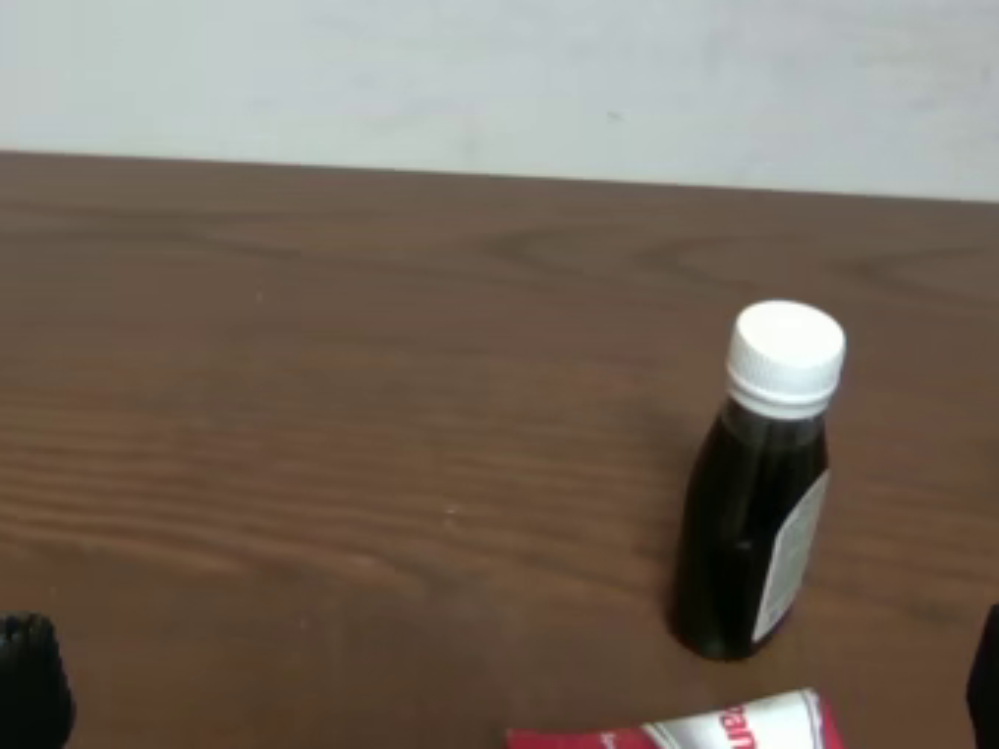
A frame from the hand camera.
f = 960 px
1. Horizontal alignment with the bottle requires moving which way, left or right? Tell me briefly.
Pretty sure it's right.
2. The white cap within 36 centimetres of the fingers' ends? (Y/N)
Y
3. How far must the end effector move forward until its tips are level with the bottle (centimeters)? Tell me briefly.
It's 15.1 centimetres.
